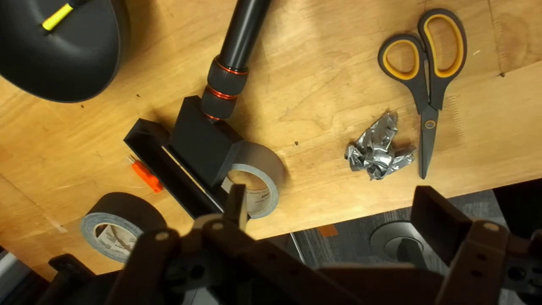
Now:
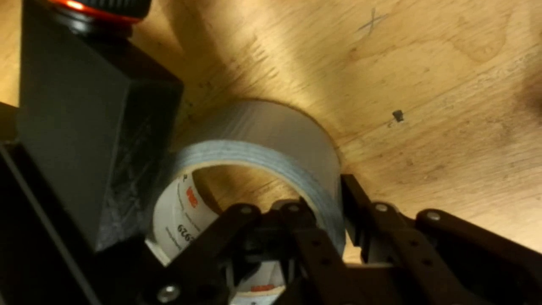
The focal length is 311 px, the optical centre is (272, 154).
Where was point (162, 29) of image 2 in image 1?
hidden
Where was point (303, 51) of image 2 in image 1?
[261, 115]
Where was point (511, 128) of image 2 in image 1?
[336, 153]
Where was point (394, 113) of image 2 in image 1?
[295, 142]
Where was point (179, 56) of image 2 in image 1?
hidden
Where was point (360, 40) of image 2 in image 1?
[282, 115]
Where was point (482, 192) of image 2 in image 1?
[328, 174]
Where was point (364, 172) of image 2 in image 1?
[284, 161]
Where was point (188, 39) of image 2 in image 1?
hidden
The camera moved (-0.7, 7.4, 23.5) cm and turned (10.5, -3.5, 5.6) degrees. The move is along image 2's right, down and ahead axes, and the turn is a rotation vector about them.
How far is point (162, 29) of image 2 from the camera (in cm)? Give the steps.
Match in image 1: hidden, so can't triangulate
Estimated depth: about 16.2 cm
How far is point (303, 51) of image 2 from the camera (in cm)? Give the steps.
Match in image 1: (261, 115)
Lens distortion: small
With the camera's turn undone = (261, 115) rotated by (-10.5, 3.5, -5.6) degrees = (279, 172)
Parallax in y = 172 - 51 = 121 px
Pixels from centre = 172 - 154 = 18 px
Depth = (focal length * move down - pixels from centre * move ahead) / parallax = (311 * 7.4 - 18 * 23.5) / 121 = (2301.4 - 423) / 121 = 1878.4 / 121 = 15.5 cm
